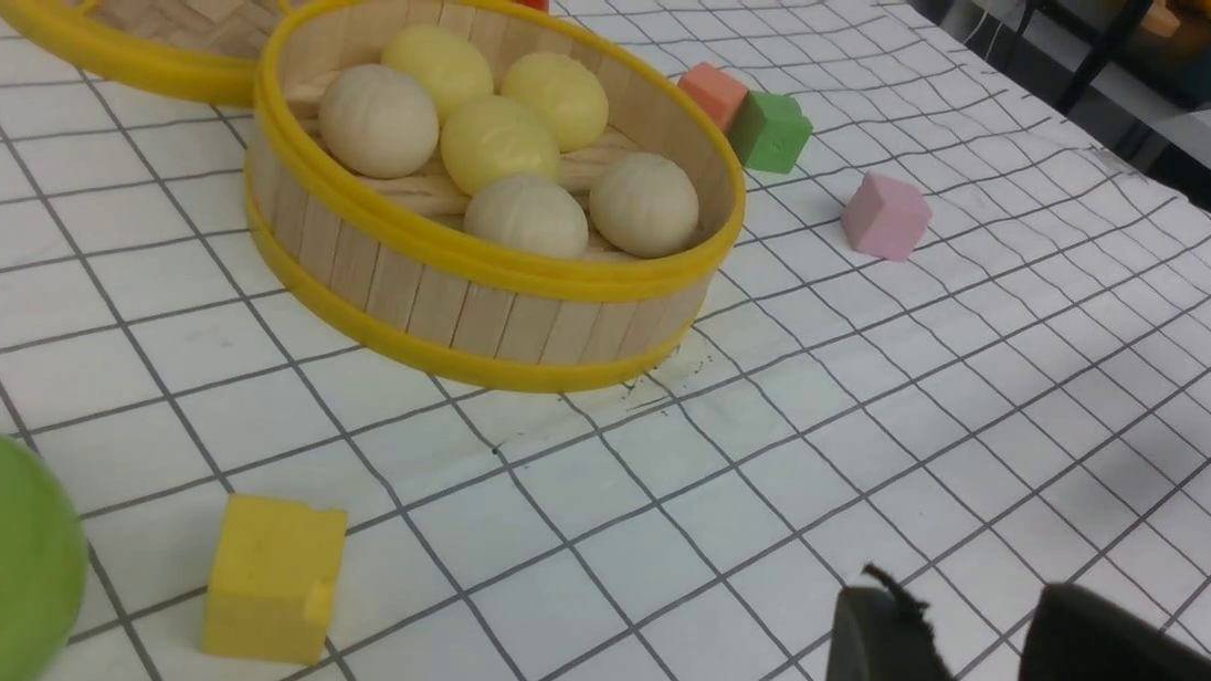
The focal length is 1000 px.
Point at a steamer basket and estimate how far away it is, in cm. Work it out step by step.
Pixel: (507, 318)
Opposite edges: (257, 116), (714, 269)
Apparent size = sqrt((714 - 257)**2 + (269 - 116)**2) = 482 px
Real size ~ 19.2 cm
Depth = focal length * real size / apparent size = 1000 * 19.2 / 482 = 39.8 cm
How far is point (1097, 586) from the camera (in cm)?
44.4
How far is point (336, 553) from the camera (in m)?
0.29
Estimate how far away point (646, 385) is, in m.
0.44
